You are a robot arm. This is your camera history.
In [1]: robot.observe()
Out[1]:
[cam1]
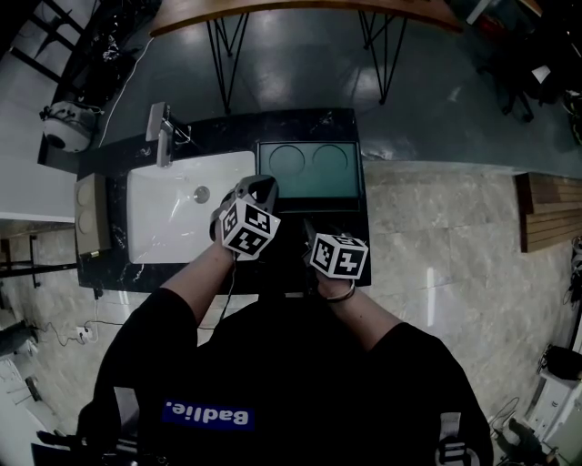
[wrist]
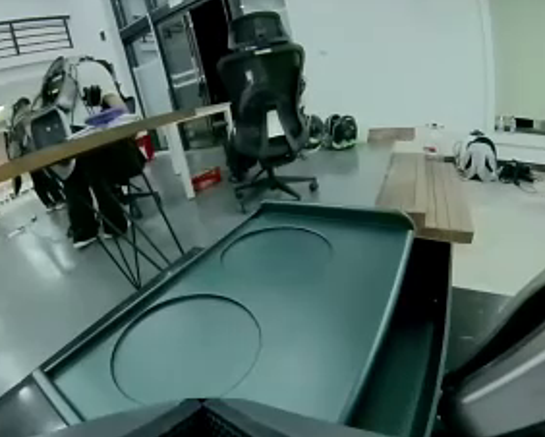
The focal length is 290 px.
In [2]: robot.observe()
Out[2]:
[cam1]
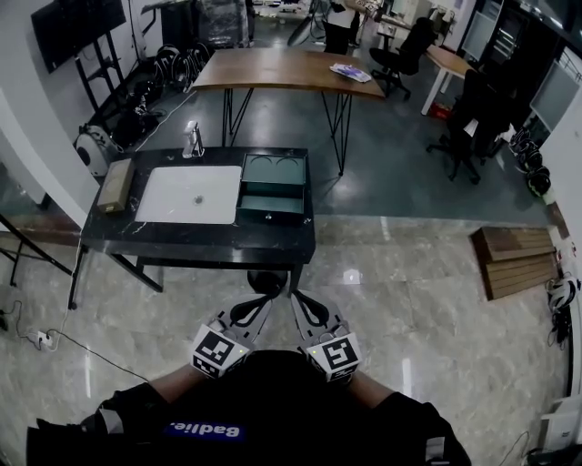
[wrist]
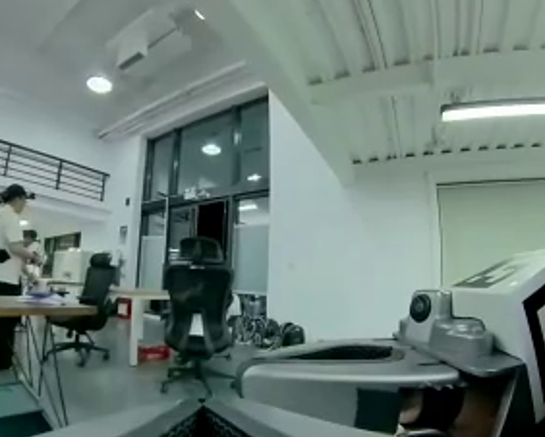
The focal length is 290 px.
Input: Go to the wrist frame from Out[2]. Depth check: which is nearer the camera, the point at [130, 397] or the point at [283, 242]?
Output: the point at [130, 397]
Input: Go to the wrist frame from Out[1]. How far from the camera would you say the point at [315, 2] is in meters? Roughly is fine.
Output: approximately 3.4 meters
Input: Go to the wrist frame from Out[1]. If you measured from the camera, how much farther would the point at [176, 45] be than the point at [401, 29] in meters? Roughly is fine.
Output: approximately 1.4 meters
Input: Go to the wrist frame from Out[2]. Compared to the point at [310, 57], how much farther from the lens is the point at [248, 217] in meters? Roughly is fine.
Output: approximately 3.1 meters
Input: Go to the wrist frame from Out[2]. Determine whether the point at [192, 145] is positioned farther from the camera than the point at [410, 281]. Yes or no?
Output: yes
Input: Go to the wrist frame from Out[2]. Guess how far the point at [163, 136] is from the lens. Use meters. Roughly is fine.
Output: approximately 6.6 meters
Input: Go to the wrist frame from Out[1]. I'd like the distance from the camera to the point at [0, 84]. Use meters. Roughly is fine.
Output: approximately 3.6 meters
